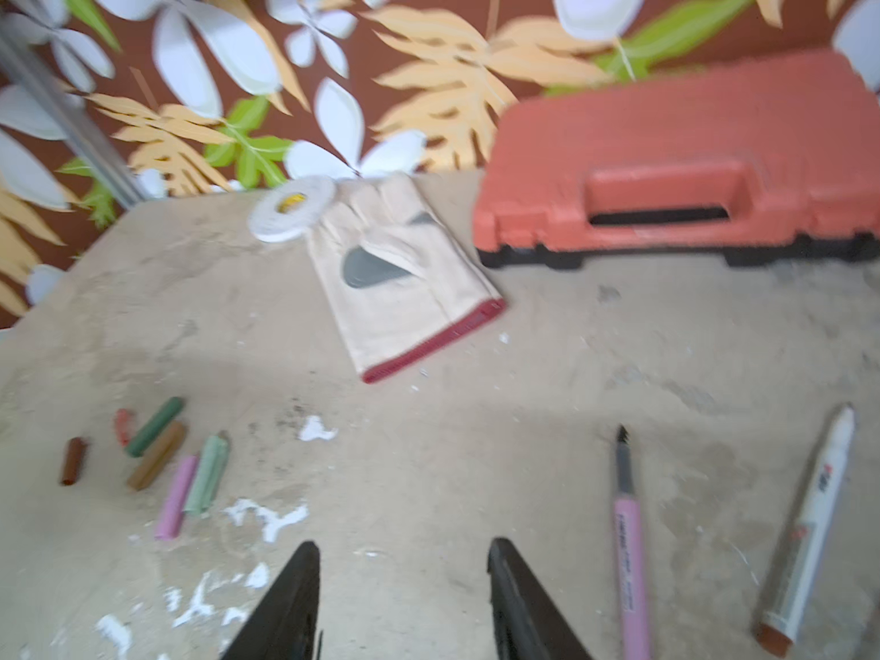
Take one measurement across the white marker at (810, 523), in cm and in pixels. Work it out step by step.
True size ~ 13.1 cm
Endpoints: (770, 653), (848, 404)
Apparent size = sqrt((848 - 770)**2 + (653 - 404)**2) = 261 px
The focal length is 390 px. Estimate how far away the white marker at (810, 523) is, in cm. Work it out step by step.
Depth = focal length * true size / apparent size = 390 * 13.1 / 261 = 19.6 cm
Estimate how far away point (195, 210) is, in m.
0.608
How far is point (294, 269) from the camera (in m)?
0.437
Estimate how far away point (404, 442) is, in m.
0.276
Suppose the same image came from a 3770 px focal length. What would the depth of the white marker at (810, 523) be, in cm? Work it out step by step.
Depth = focal length * true size / apparent size = 3770 * 13.1 / 261 = 189.2 cm
